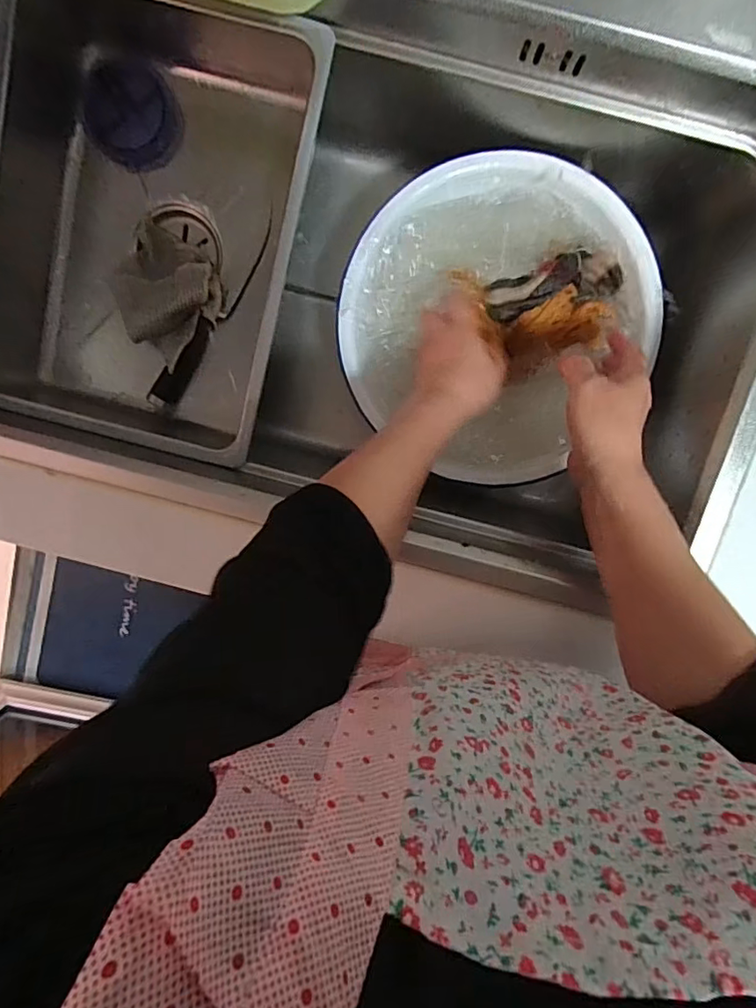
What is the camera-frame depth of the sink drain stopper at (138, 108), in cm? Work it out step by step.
Opposite edges: (132, 57), (132, 173)
True size across the line of sight ≈ 10.8 cm
Size in the image = 173 - 57 = 116 px
Focal length ≈ 530 px
Depth = focal length × true size / size in the image = 530 × 10.8 / 116 = 49.3 cm
